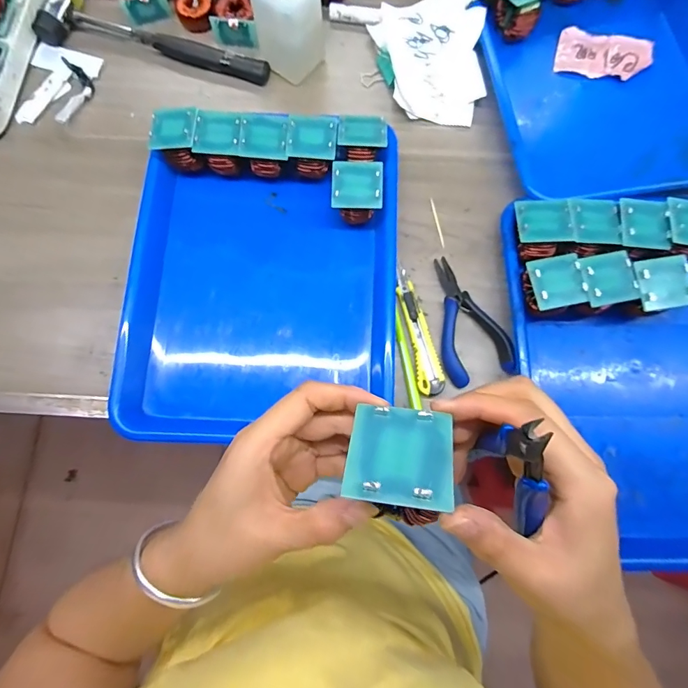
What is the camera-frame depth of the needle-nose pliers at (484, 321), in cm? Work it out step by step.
Opposite edges: (434, 259), (468, 385)
Real span across the line of sight ~ 12.4 cm
Span in the image = sqrt((468 - 434)**2 + (385 - 259)**2) = 131 px
Focal length ~ 390 px
Depth = focal length * real span / span in the image = 390 * 12.4 / 131 = 36.9 cm
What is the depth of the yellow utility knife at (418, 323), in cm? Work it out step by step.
Opposite edges: (398, 264), (431, 397)
Real span across the line of sight ~ 13.1 cm
Span in the image = sqrt((431 - 398)**2 + (397 - 264)**2) = 137 px
Depth = focal length * real span / span in the image = 390 * 13.1 / 137 = 37.3 cm
